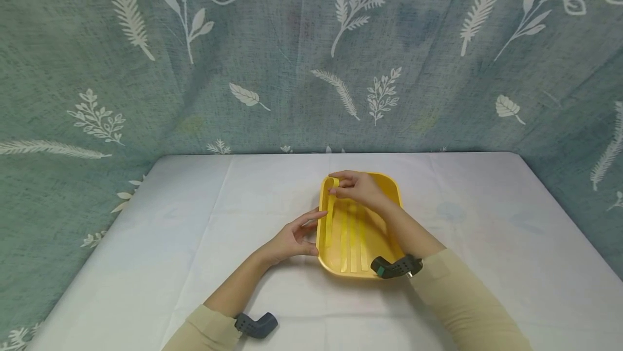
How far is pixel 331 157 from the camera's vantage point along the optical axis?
26.60 inches

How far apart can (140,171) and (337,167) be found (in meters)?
0.518

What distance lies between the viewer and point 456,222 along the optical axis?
0.509 meters

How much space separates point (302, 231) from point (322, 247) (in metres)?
0.053

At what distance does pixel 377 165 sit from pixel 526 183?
360 millimetres

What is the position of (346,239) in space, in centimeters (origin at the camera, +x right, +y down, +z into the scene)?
(4.8, 14.6, 48.0)

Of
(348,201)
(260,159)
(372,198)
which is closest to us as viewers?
(372,198)

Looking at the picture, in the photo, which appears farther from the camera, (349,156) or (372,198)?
(349,156)

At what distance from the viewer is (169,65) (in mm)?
448

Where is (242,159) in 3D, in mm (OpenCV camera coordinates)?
(-229, -48, 670)

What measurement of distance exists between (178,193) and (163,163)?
14.5cm

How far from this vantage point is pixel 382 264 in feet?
1.187

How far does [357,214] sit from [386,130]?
0.879ft

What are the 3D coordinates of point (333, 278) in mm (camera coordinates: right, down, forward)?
(19, 211, 433)

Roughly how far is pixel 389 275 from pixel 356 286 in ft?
0.312

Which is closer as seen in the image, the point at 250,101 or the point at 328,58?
the point at 328,58

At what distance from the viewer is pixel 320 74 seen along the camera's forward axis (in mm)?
495

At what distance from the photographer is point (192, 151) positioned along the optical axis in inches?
26.85

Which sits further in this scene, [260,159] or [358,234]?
[260,159]

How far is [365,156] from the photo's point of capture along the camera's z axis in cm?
67.8

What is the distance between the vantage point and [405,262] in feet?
1.170

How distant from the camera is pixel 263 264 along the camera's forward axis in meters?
0.408

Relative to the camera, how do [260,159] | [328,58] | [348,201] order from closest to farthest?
[328,58]
[348,201]
[260,159]
